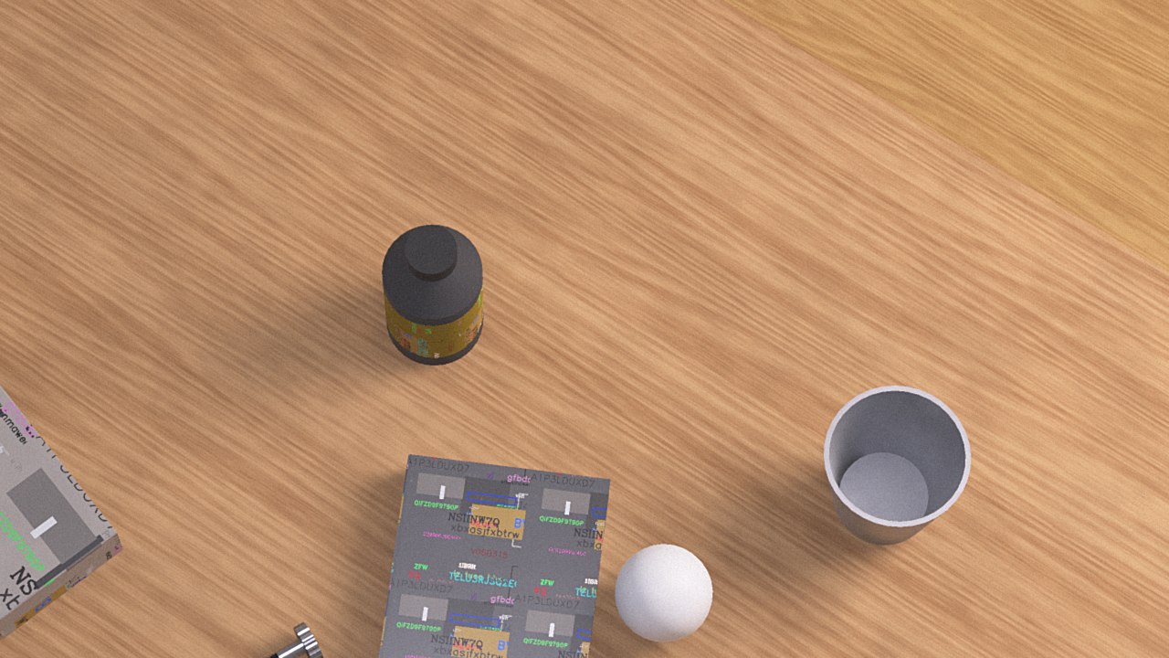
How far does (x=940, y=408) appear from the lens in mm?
2113

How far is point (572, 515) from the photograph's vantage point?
7.032 ft

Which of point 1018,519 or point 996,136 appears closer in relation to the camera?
point 1018,519

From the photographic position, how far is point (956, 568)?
2.17m

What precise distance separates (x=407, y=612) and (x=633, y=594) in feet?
0.43

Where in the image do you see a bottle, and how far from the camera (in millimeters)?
[433,294], 2111 millimeters

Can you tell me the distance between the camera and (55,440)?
218.1cm

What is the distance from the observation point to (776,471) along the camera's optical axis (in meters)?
2.19

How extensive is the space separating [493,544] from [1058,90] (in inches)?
49.07

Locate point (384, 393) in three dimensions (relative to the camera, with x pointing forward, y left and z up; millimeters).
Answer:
(2195, 120, -39)

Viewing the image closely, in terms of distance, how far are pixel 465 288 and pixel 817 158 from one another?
26.2 cm

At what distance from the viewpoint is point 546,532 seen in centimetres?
214.0

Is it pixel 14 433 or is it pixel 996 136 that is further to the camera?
pixel 996 136

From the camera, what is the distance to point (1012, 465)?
2.19 meters

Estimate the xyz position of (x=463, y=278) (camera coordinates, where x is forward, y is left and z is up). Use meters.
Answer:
(2.116, 0.070, 0.029)

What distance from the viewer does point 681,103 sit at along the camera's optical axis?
7.416 feet

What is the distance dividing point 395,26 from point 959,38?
3.547 feet

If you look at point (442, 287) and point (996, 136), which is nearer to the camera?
point (442, 287)

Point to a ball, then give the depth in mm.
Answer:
(663,593), 2101 mm
